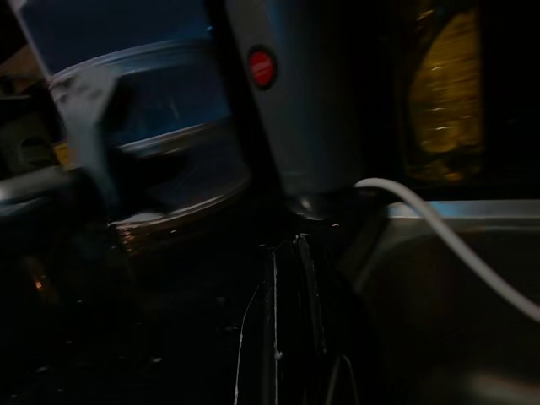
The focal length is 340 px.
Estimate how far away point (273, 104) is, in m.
0.384
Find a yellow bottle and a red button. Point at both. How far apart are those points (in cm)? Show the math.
Yellow bottle: at (444, 85), depth ≈ 34.8 cm
Red button: at (262, 66), depth ≈ 36.9 cm
Difference across the image ≈ 18.7 cm
Depth difference = 36.9 - 34.8 = 2.1 cm
Straight-line distance = sqrt(difference across the image^2 + depth difference^2) = sqrt(18.7^2 + 2.1^2) = 18.8 cm
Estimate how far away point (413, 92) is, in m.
0.370
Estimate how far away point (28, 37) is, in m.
0.411
